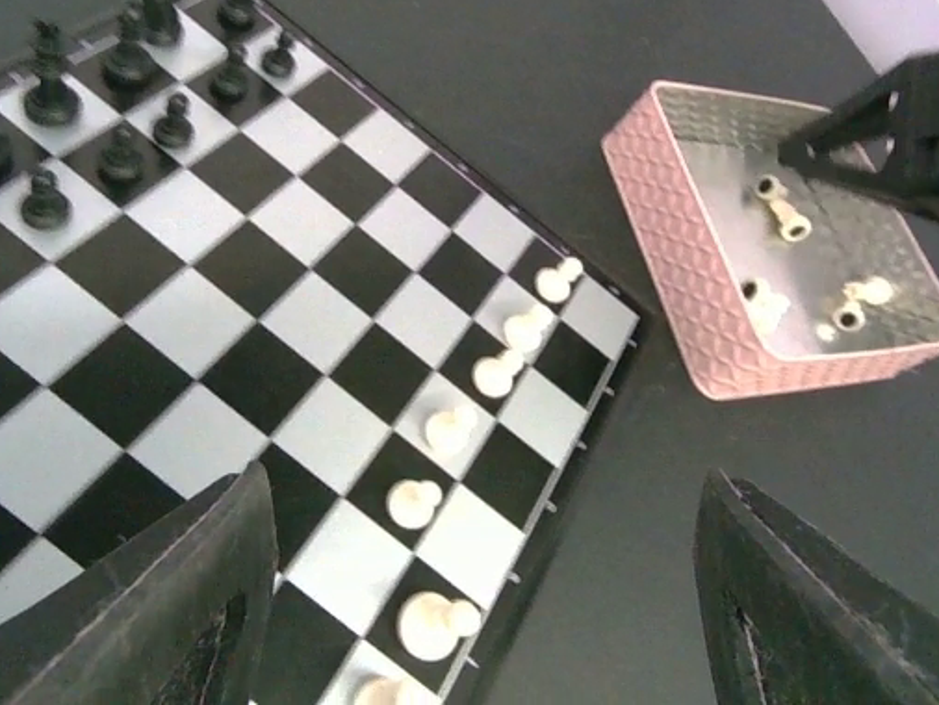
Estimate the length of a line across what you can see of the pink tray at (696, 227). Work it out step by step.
Physical size: about 18.8 cm
Edge pixels: (707, 90), (843, 385)
Apparent size = sqrt((843 - 707)^2 + (385 - 90)^2) = 325 px
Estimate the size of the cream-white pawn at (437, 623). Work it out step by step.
Physical size: about 2.0 cm
Edge pixels: (414, 595), (455, 645)
Apparent size = sqrt((455 - 414)^2 + (645 - 595)^2) = 65 px
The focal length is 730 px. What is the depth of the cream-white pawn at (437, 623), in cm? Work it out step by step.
Distance = focal length * physical size / apparent size = 730 * 2.0 / 65 = 22.5 cm
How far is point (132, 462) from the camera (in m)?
0.226
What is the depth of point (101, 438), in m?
0.225
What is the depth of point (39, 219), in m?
0.247
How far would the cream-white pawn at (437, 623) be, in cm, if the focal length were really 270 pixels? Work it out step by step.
Distance = focal length * physical size / apparent size = 270 * 2.0 / 65 = 8.3 cm
